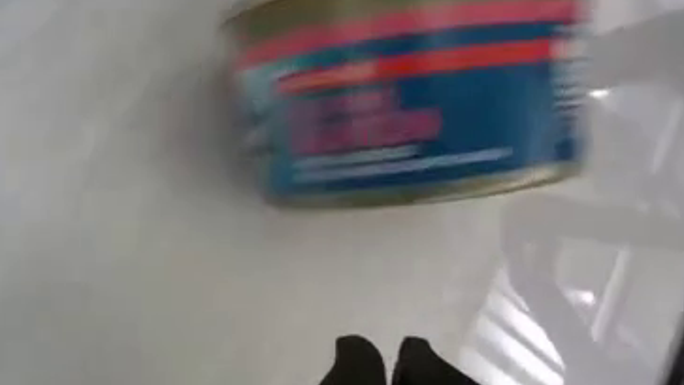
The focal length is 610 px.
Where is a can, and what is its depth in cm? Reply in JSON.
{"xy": [407, 74], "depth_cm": 11.8}
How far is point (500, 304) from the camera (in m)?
0.229
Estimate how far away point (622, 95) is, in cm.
26.7
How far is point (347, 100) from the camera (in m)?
0.122
